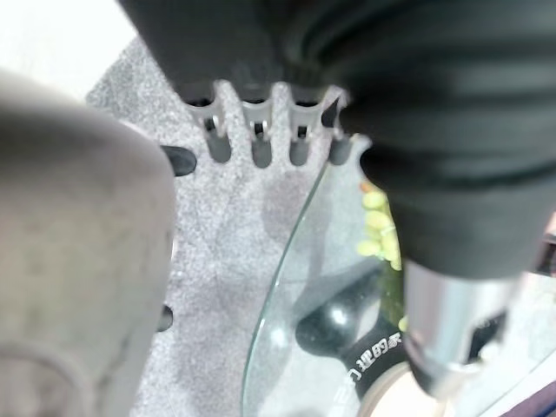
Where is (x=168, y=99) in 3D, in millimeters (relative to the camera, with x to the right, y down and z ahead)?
(-252, -272, 597)

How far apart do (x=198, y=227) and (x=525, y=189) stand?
2.194 ft

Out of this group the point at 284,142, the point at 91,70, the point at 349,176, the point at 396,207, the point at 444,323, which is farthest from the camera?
the point at 284,142

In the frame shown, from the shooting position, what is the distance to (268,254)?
0.754m

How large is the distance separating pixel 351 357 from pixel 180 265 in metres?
0.452

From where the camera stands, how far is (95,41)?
542 millimetres

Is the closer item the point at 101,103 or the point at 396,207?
the point at 396,207

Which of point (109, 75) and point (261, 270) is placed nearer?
point (109, 75)

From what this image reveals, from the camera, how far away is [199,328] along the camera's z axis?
71.7cm

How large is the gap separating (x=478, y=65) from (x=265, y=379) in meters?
0.407

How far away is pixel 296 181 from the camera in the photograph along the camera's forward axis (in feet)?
2.450

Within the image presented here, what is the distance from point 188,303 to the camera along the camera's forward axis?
694mm

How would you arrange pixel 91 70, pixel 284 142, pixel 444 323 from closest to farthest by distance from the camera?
1. pixel 444 323
2. pixel 91 70
3. pixel 284 142

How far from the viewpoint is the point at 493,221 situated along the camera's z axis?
6.1 centimetres

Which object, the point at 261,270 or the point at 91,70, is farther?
the point at 261,270

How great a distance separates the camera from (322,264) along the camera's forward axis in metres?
0.367

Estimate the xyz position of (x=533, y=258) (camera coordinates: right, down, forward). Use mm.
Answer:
(88, 12, 97)

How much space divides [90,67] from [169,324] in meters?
0.583

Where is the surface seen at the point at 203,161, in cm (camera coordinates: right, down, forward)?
(-19.0, -14.9, 64.6)

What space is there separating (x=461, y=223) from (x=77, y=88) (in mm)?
714

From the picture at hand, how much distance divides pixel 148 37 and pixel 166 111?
59.0 centimetres

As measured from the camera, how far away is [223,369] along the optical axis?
76.8cm

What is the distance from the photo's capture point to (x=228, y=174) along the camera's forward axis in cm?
67.4
